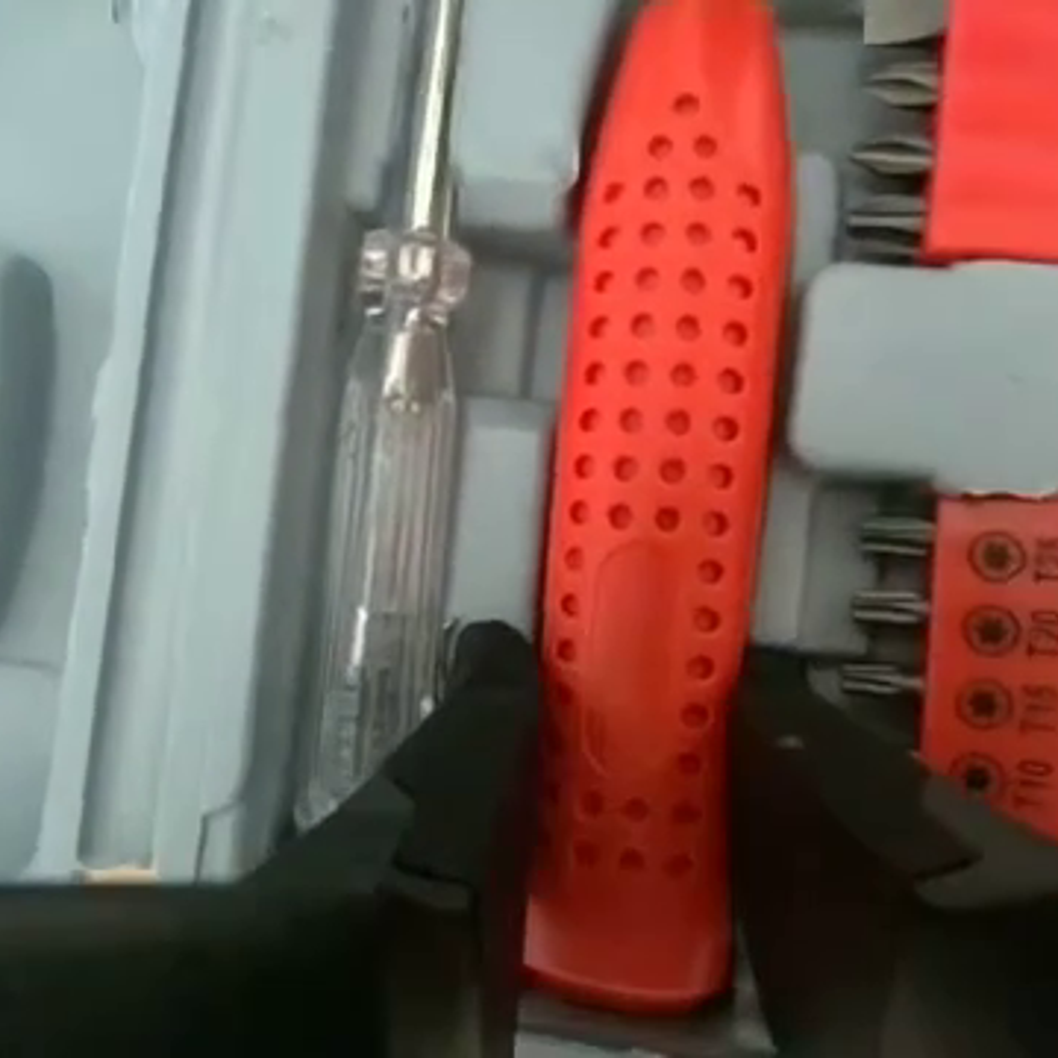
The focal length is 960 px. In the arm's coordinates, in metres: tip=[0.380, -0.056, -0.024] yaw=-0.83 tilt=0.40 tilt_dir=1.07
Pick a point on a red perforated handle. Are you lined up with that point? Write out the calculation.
Red perforated handle: pixel (645, 442)
Where the gripper would land: (633, 703)
Gap right in the image ≈ 0.002 m
Gap up in the image ≈ 0.028 m
Image right, in the arm's axes = (cos(yaw), sin(yaw)) = (cos(-0.83), sin(-0.83)) = (0.675, -0.738)
Image up, in the arm's axes = (-sin(yaw), cos(yaw)) = (0.738, 0.675)
Move = gap right × image right + gap up × image up = 0.002 × (0.675, -0.738) + 0.028 × (0.738, 0.675) = (0.022, 0.017) m
Target = tip + move = (0.380, -0.056) + (0.022, 0.017) = (0.402, -0.039) m
Length of the move = √(0.022² + 0.017²) = 0.028 m
Lined up (within 0.02 m)? 0.028 ≥ 0.02, so no
